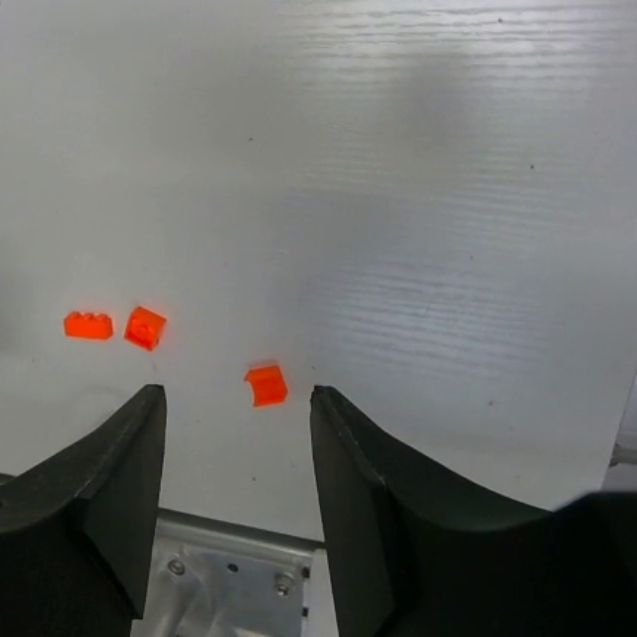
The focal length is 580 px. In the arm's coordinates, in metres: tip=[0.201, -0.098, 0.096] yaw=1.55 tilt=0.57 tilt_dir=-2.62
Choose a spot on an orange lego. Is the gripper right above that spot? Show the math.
Orange lego: at (143, 327)
Going straight down, the gripper lands at: (320, 273)
Gap right in the picture: about -0.084 m
Gap up in the picture: about -0.033 m
Picture right, in the arm's axes = (cos(yaw), sin(yaw)) = (cos(1.55), sin(1.55)) = (0.021, 1.000)
Picture up, in the arm's axes = (-sin(yaw), cos(yaw)) = (-1.000, 0.021)
Move = gap right * picture right + gap up * picture up = -0.084 * (0.021, 1.000) + (-0.033) * (-1.000, 0.021) = (0.031, -0.085) m
Goal = tip + move = (0.201, -0.098) + (0.031, -0.085) = (0.232, -0.183) m
Length of the move = sqrt(0.031^2 + (-0.085)^2) = 0.090 m
Lined up (within 0.02 m)? 0.090 >= 0.02, so no
